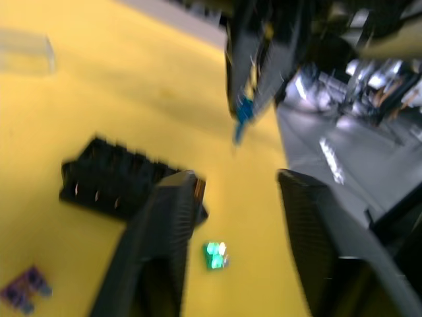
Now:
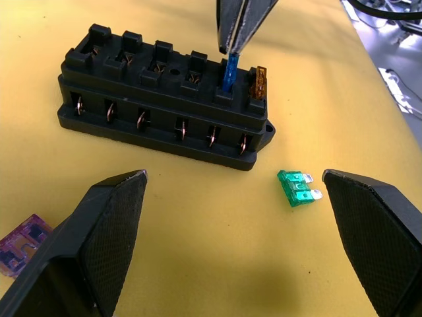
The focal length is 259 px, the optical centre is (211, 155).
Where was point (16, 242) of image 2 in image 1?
[19, 286]
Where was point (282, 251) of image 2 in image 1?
[196, 303]
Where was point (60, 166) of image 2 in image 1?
[52, 229]
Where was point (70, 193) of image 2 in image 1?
[58, 251]
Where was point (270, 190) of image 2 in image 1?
[196, 259]
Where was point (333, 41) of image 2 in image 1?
[265, 142]
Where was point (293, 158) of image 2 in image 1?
[216, 236]
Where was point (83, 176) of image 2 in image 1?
[68, 239]
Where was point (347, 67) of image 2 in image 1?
[270, 165]
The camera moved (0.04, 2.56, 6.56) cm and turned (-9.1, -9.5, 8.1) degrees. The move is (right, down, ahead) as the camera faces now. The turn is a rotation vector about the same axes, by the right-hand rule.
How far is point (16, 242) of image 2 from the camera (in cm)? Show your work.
Match in image 1: (19, 286)
Lens distortion: too large to triangulate
Depth by eye: about 8.6 cm
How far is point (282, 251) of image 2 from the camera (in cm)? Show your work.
Match in image 1: (196, 303)
Lens distortion: small
Corrected for the turn = (196, 303) rotated by (9.1, 9.5, -8.1) degrees = (256, 251)
Disparity in x = 256 - 282 = -26 px
Pixels from centre = 256 - 211 = 45 px
Depth = (focal length * move right - pixels from centre * move ahead) / disparity = (259 * 0.04 - 45 * 6.56) / (-26) = (10.36 - 295.2) / (-26) = -284.84 / (-26) = 11.0 cm
